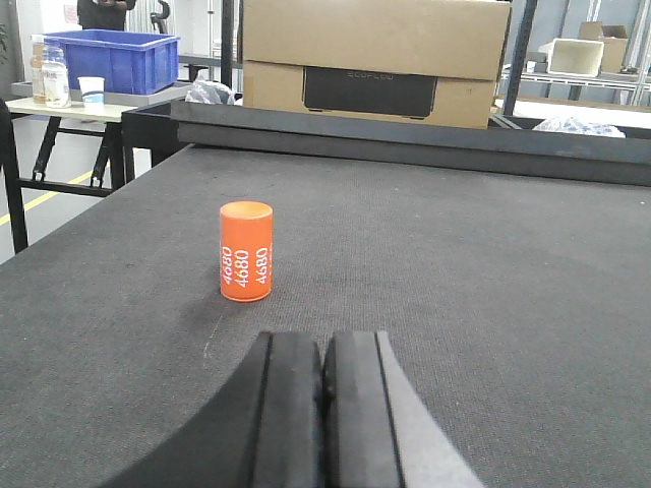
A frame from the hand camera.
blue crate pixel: (112,59)
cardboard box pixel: (376,61)
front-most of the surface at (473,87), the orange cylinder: orange cylinder
